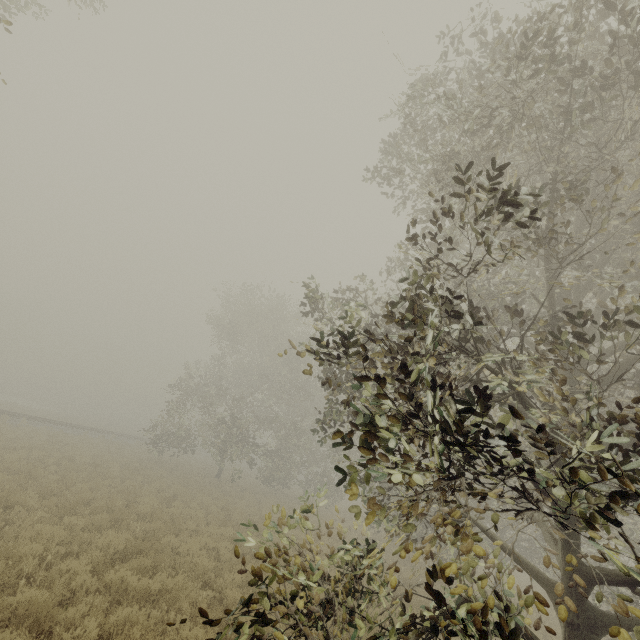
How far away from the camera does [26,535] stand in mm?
7668

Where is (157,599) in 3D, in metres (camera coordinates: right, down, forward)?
(-3.64, 6.27, 7.18)

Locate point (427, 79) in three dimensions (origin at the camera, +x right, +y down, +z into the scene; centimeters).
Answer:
(249, -558, 742)

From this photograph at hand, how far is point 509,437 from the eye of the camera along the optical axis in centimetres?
210

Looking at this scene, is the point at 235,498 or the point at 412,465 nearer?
the point at 412,465

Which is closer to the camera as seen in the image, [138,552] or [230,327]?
[138,552]

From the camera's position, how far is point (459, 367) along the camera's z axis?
4379 millimetres

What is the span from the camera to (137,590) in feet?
22.0

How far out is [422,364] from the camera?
2.49 meters

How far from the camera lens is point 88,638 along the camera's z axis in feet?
16.6

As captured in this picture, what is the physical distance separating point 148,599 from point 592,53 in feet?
44.9

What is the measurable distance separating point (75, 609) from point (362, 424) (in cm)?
630

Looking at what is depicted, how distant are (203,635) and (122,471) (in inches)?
607

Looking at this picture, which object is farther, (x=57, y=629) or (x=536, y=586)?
(x=536, y=586)

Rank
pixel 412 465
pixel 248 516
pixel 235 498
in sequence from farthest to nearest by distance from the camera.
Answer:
pixel 235 498
pixel 248 516
pixel 412 465

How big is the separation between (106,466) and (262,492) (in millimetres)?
13341

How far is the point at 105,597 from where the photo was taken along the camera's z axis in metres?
6.43

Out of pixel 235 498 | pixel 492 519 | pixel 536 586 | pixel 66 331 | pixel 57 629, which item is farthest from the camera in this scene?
pixel 66 331

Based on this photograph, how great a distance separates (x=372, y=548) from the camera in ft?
16.4

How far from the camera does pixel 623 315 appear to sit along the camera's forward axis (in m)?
9.03

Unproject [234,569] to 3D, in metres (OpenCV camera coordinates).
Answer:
(-2.54, 7.41, 9.51)
